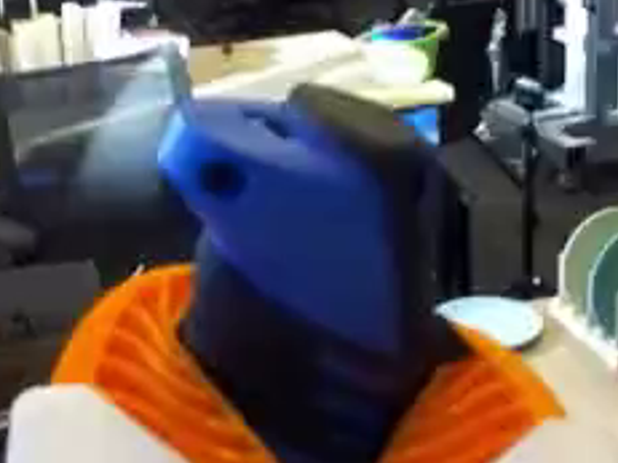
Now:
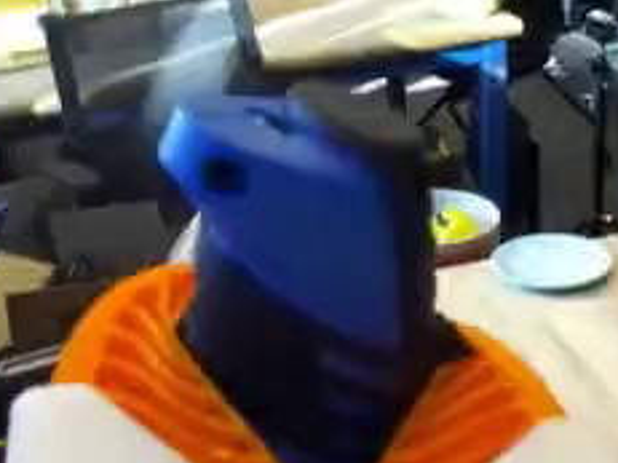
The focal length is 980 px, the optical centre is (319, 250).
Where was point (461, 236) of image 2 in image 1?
hidden
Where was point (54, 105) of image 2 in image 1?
out of view
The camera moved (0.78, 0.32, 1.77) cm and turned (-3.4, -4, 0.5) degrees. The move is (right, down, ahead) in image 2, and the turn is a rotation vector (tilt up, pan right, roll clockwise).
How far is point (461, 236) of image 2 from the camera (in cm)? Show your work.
Same point in image 1: hidden, so can't triangulate
Depth ≈ 103.3 cm
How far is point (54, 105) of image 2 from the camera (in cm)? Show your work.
Same point in image 1: out of view, so can't triangulate
Depth ≈ 215.5 cm
